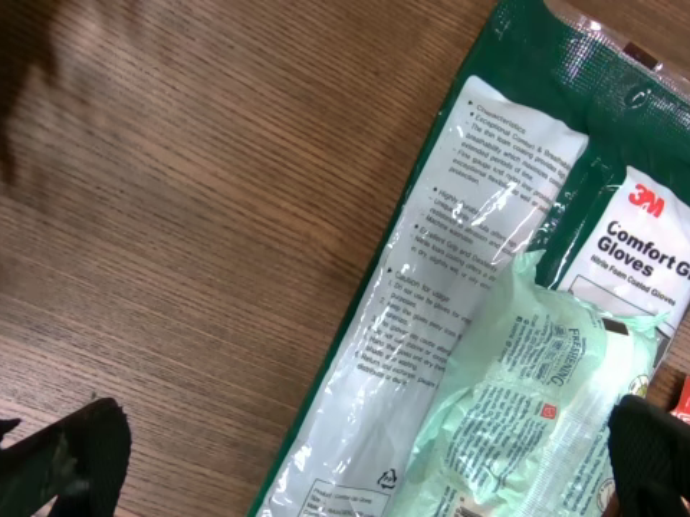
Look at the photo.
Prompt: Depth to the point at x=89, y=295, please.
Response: 17.5 cm

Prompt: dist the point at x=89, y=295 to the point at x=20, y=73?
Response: 8.0 cm

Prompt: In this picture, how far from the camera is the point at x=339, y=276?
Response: 18.1 cm

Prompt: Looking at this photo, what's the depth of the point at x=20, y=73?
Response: 16.6 cm

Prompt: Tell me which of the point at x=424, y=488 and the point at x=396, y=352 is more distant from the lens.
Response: the point at x=396, y=352

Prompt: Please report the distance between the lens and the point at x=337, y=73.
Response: 17.4 cm

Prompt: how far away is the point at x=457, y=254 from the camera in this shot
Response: 17.8 cm

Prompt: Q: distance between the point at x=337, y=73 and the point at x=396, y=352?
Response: 10.8 cm

